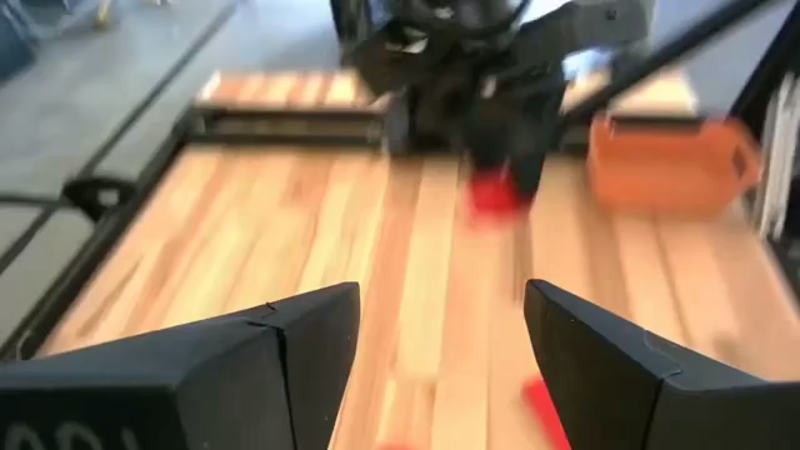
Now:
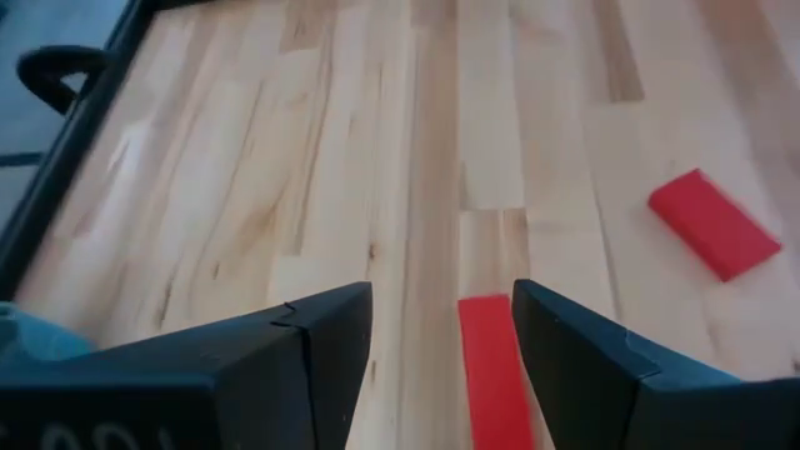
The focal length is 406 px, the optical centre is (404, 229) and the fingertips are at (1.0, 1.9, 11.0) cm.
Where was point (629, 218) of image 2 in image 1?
[509, 406]
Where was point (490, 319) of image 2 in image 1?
out of view
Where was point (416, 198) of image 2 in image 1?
[359, 355]
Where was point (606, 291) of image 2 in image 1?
out of view
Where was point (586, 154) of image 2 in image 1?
[488, 345]
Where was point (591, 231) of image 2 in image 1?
[479, 412]
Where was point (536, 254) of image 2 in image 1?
[438, 423]
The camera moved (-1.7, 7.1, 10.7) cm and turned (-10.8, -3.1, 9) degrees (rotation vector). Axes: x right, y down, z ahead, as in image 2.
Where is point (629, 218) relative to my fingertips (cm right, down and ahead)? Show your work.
Match in image 1: (509, 406)
Lens distortion: small
Corrected for the turn = (509, 406) rotated by (10.8, 3.1, -9) degrees = (546, 304)
Disparity in y = 304 − 218 = 86 px
Pixels from centre = 304 − 229 = 75 px
Depth = (focal length × move down − pixels from centre × move ahead) ÷ disparity = (406 × 7.1 − 75 × 10.7) ÷ 86 = (2882.6 − 802.5) ÷ 86 = 2080.1 ÷ 86 = 24.2 cm
Right of the camera ≈ 13.6 cm
Down from the camera ≈ -0.7 cm
Offset = (right, down, depth) − fingertips = (13.6, -0.7, 24.2) − (1.0, 1.9, 11.0) = (12.6, -2.6, 13.2) cm
Between the fingers? no
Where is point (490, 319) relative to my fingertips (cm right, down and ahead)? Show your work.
Match in image 1: out of view, so can't triangulate
Depth by eye ≈ 22.7 cm
Right of the camera = (x − centre x) × depth ÷ focal length = (490 − 404) × 22.7 ÷ 406 = 4.8 cm
Down from the camera = (y − centre y) × depth ÷ focal length = (319 − 229) × 22.7 ÷ 406 = 5.0 cm
Offset = (right, down, depth) − fingertips = (4.8, 5.0, 22.7) − (1.0, 1.9, 11.0) = (3.8, 3.1, 11.7) cm
Between the fingers? no
